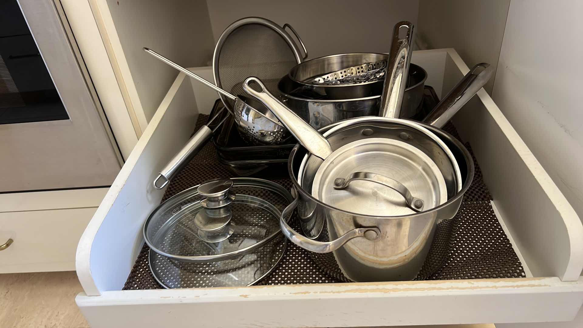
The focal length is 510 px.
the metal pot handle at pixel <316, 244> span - 108 mm.
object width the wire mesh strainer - 177 mm.
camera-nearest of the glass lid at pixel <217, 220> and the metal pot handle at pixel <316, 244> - The metal pot handle.
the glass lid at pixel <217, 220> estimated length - 218 mm.
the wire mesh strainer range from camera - 988 mm.
